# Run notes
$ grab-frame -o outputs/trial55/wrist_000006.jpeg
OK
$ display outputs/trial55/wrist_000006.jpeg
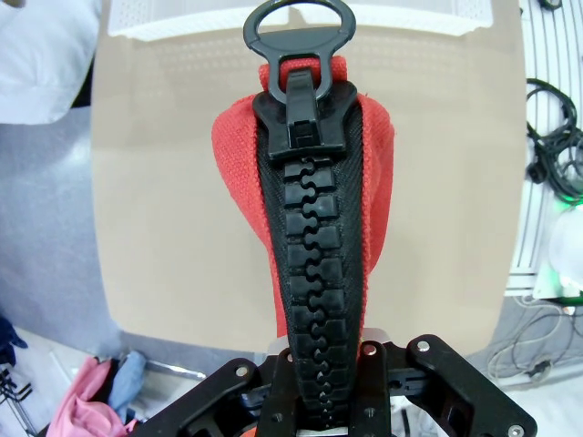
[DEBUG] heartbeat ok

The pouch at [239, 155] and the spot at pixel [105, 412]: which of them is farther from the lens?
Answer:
That would be the spot at pixel [105, 412].
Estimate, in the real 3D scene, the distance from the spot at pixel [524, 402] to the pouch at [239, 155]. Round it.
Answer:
Just about 195 centimeters.
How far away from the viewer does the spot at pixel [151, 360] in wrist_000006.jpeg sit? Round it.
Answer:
Estimated at 162 centimeters.
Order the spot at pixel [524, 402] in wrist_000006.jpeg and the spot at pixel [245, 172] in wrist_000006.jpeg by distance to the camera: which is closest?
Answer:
the spot at pixel [245, 172] in wrist_000006.jpeg
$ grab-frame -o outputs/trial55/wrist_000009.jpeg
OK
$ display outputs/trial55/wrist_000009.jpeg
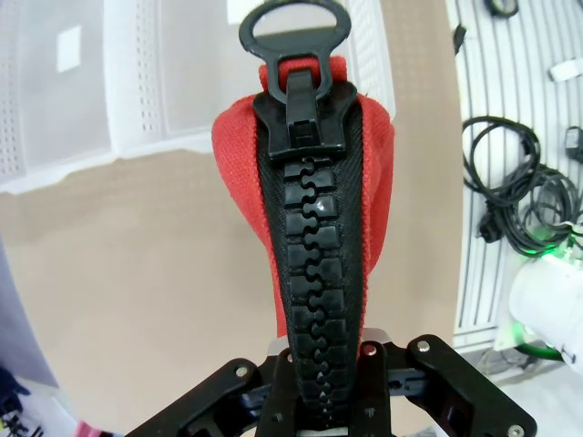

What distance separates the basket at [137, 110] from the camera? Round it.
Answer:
Roughly 25 centimeters.
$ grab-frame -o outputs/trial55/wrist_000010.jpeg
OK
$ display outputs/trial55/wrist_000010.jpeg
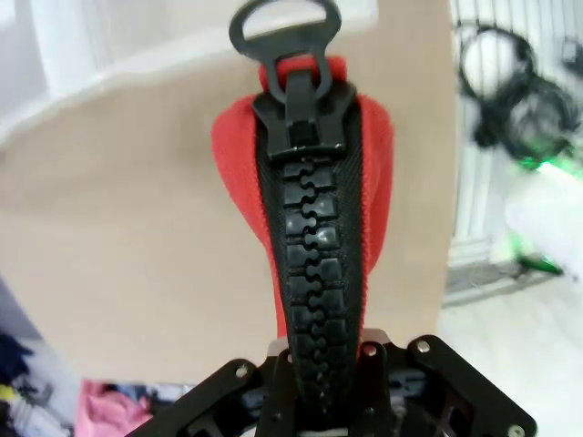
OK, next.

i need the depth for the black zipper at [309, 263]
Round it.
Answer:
I'd estimate 8 centimeters.
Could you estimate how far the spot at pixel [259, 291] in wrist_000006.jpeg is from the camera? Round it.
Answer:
Roughly 43 centimeters from the viewpoint.
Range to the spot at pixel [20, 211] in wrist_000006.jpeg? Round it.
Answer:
I'd say 152 centimeters.
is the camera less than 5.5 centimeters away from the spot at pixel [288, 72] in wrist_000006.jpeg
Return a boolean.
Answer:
false
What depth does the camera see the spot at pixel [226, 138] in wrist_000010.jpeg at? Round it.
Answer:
It's roughly 10 centimeters from the lens.
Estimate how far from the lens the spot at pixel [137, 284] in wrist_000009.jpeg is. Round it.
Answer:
Roughly 35 centimeters from the viewpoint.
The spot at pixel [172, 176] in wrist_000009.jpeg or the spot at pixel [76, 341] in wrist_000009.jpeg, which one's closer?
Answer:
The spot at pixel [172, 176] in wrist_000009.jpeg is closer.
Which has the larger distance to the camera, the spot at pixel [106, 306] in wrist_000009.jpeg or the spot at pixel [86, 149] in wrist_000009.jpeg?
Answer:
The spot at pixel [106, 306] in wrist_000009.jpeg is the farther one.
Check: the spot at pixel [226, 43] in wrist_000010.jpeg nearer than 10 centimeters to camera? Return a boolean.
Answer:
false
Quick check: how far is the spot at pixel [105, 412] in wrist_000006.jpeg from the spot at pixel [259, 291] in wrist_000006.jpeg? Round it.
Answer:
My estimate is 136 centimeters.
